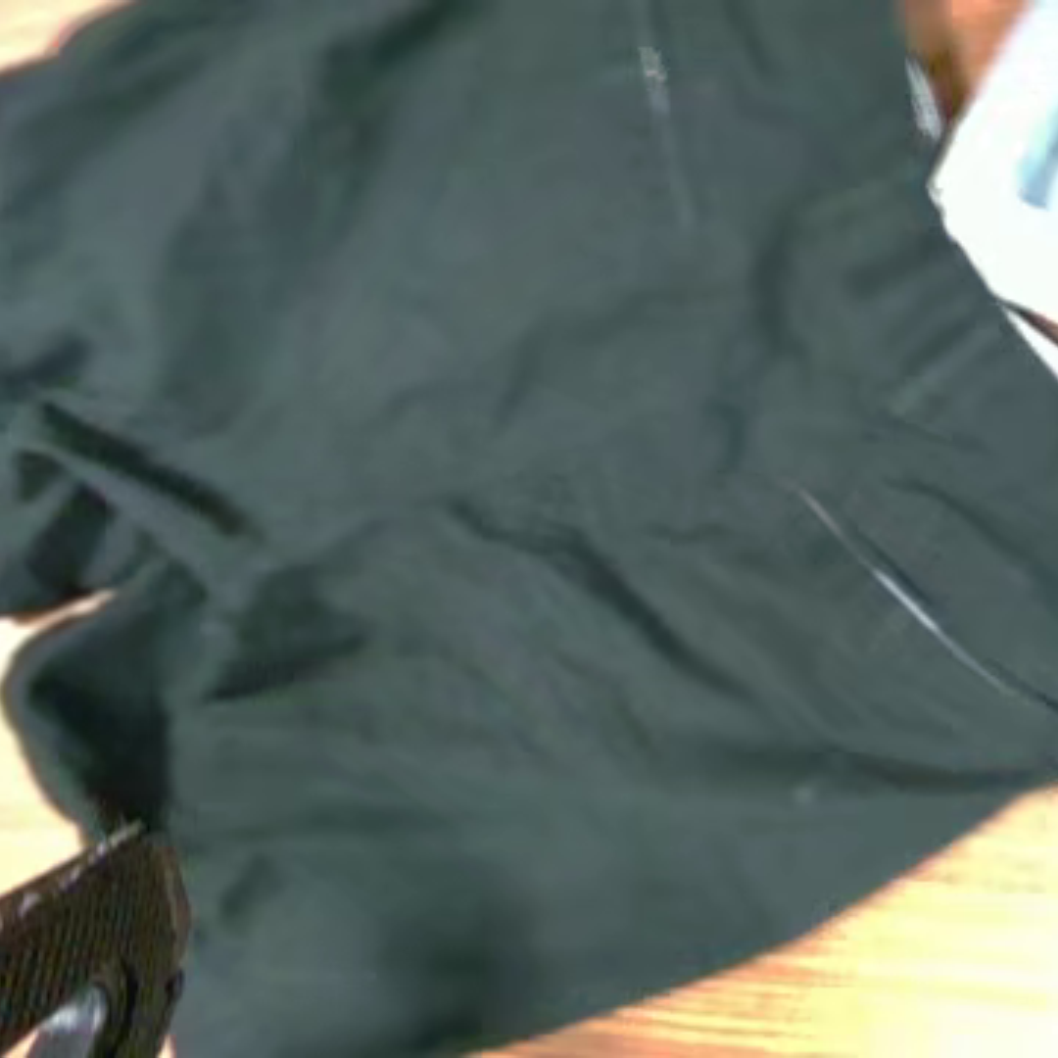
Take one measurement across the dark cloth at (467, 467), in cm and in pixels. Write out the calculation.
Actual span ≈ 42.8 cm
Opposite edges: (8, 702), (939, 226)
Span in the image = √((939 − 8)² + (702 − 226)²) = 1046 px
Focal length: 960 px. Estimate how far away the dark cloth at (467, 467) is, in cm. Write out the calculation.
Distance from the camera = focal length × actual span / span in the image = 960 × 42.8 / 1046 = 39.3 cm
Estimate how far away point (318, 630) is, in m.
0.405
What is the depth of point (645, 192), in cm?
38.7
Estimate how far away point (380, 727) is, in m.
0.412
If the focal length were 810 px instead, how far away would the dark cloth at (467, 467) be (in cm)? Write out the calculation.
Distance from the camera = focal length × actual span / span in the image = 810 × 42.8 / 1046 = 33.1 cm
